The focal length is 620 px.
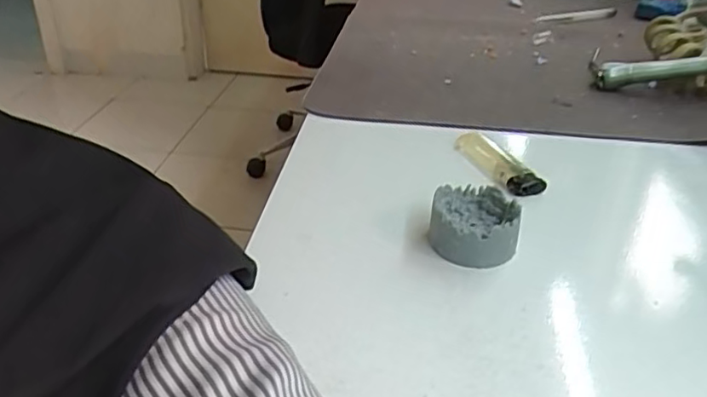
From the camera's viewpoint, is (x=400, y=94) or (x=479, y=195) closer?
(x=479, y=195)

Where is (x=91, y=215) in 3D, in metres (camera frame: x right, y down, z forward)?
(-0.104, 0.007, 0.248)

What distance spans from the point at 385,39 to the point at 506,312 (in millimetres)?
446

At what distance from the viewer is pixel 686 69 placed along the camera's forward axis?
1.669 ft

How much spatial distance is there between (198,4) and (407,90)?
5.981 feet

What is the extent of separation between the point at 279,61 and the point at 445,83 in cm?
146.4

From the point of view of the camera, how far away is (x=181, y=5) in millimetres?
2250

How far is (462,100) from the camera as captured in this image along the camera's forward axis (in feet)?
1.787

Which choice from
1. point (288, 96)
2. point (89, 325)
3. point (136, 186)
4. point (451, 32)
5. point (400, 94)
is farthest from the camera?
point (288, 96)

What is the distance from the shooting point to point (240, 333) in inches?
8.46

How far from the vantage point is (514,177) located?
1.333 feet

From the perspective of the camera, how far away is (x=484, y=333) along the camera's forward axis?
30.3 cm

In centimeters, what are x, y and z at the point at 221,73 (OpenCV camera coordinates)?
(-46.8, -44.4, 221.3)

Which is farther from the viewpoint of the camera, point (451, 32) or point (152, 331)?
point (451, 32)

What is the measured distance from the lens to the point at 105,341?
200 millimetres

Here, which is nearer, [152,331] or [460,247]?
[152,331]

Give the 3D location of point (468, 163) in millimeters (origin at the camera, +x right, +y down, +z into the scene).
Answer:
(84, -25, 451)

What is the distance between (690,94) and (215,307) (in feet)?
1.581

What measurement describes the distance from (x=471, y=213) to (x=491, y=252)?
0.041 metres

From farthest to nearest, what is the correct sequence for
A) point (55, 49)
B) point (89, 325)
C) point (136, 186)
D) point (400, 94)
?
point (55, 49)
point (400, 94)
point (136, 186)
point (89, 325)

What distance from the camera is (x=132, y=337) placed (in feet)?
0.674

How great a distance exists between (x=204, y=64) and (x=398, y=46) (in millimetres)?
1703

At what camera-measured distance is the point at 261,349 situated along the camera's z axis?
209mm
